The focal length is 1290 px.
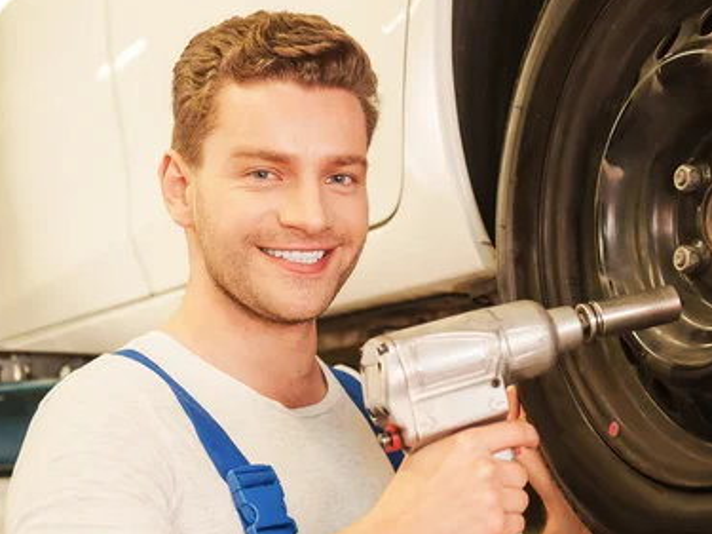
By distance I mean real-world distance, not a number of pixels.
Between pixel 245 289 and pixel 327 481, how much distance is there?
7.5 inches

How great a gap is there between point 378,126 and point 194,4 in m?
0.35

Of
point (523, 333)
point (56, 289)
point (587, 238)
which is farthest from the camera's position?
point (56, 289)

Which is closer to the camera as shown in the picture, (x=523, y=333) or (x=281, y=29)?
(x=523, y=333)

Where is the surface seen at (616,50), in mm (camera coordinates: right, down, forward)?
(214, -178, 1064)

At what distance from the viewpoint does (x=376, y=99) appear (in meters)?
1.19

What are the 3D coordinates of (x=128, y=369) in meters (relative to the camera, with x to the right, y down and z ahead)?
(-0.19, 0.09, 1.07)

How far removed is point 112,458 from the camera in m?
0.99

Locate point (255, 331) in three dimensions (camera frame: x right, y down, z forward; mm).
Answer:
(-91, 58, 1163)

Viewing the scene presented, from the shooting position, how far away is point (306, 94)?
44.2 inches

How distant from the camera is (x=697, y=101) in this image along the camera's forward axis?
102cm

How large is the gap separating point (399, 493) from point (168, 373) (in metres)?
0.28

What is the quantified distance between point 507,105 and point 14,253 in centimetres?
102

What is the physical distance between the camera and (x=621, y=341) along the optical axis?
1.09 meters

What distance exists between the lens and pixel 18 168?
6.24ft

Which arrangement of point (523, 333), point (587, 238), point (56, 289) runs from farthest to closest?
1. point (56, 289)
2. point (587, 238)
3. point (523, 333)

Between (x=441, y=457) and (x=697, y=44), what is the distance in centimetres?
38

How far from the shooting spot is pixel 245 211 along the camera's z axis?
3.67 ft

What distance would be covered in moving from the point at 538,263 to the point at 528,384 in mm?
110

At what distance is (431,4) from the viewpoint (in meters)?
1.15

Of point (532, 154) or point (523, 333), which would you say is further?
point (532, 154)

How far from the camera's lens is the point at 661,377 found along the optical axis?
104cm

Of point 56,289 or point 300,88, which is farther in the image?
point 56,289
